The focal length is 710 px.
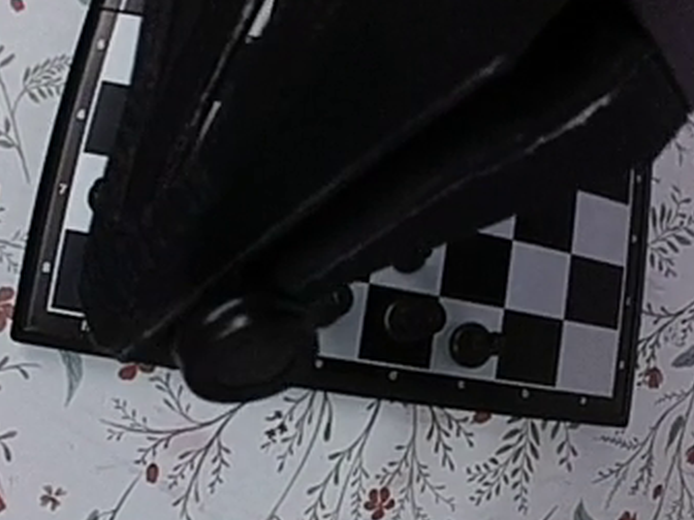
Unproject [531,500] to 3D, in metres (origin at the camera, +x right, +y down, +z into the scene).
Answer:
(0.088, 0.115, 0.316)

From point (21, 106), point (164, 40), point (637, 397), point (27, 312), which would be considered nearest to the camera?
point (164, 40)

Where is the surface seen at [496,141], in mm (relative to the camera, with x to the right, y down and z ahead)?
(17, -13, 77)

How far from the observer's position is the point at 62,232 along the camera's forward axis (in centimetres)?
26.5

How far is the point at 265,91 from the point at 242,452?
0.802ft

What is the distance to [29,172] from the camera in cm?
27.9

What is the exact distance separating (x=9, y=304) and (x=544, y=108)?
0.842 ft

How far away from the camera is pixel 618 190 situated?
12.98 inches

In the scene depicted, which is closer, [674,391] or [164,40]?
[164,40]

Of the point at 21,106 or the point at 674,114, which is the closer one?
the point at 674,114

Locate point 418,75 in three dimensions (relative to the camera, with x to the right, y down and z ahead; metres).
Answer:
(0.006, -0.017, 0.063)

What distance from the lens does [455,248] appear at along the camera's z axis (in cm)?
30.3

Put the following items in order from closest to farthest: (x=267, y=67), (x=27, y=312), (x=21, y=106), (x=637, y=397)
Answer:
(x=267, y=67)
(x=27, y=312)
(x=21, y=106)
(x=637, y=397)

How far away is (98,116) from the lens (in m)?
0.273

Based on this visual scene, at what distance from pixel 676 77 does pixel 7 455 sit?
0.279 meters

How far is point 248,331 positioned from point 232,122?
2.5 cm

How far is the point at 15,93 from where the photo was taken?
0.281 meters

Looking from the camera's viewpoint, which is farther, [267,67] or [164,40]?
[164,40]

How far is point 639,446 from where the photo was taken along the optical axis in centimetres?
33.5

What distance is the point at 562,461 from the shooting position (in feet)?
1.060

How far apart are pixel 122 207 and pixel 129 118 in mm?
13

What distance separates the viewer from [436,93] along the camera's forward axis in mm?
65
